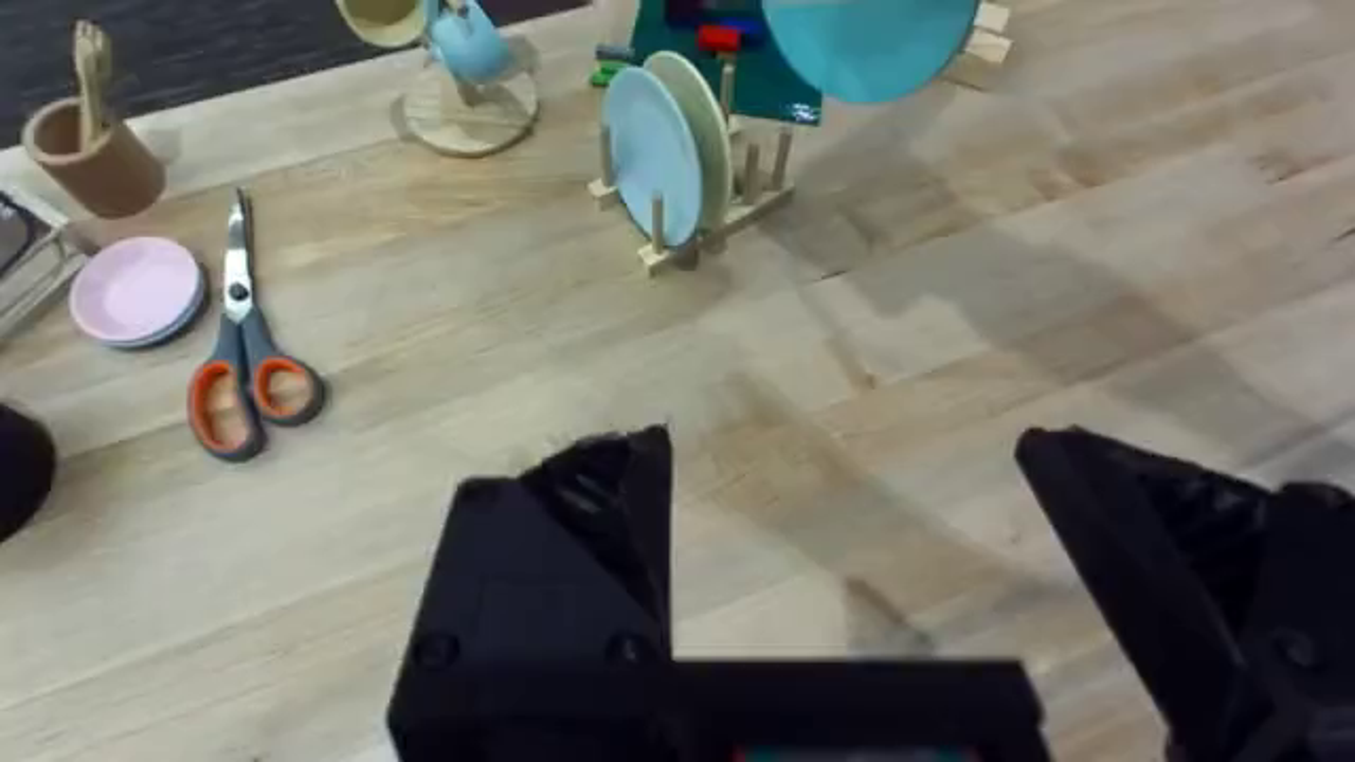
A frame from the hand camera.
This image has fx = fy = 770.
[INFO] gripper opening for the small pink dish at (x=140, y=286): 8.7 centimeters
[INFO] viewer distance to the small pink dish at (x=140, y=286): 51.3 centimeters
